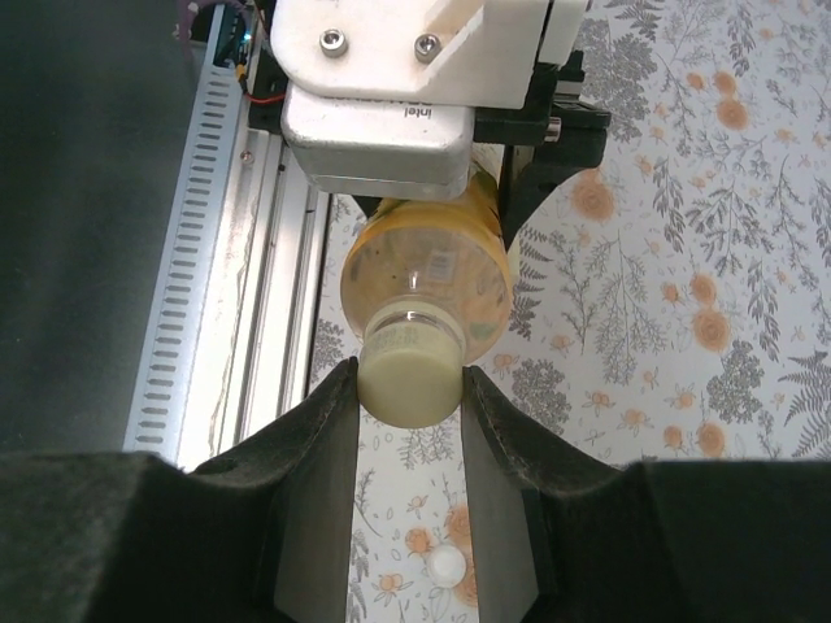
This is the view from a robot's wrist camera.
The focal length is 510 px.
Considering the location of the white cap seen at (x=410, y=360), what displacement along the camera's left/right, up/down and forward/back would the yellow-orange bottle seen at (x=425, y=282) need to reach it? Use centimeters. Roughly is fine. 0 centimetres to the left, 2 centimetres down, 4 centimetres back
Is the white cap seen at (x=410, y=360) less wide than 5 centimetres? yes
